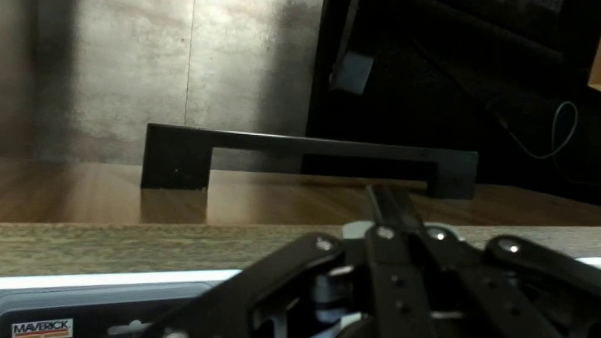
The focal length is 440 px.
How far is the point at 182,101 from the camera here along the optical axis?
3.180 ft

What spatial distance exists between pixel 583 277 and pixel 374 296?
0.180 ft

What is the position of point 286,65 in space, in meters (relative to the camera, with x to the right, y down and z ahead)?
(-0.032, -0.243, 1.033)

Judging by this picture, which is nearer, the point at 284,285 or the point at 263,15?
the point at 284,285

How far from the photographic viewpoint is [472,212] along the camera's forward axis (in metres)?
0.265

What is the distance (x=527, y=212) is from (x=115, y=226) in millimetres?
249

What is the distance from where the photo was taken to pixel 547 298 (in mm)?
111

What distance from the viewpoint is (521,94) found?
130.7 centimetres

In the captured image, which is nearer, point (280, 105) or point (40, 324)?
point (40, 324)

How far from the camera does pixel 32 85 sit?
86.3 centimetres

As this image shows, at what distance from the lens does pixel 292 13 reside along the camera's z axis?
3.339ft

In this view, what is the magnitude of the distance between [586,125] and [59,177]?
5.259ft

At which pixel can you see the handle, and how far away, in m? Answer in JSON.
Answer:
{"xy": [288, 145], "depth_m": 0.263}

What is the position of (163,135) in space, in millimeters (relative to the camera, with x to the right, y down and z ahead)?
(-72, -18, 233)

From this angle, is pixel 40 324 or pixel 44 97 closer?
pixel 40 324

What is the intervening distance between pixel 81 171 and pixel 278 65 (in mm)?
804

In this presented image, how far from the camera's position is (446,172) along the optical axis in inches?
11.93

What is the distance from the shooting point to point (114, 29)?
2.944 feet
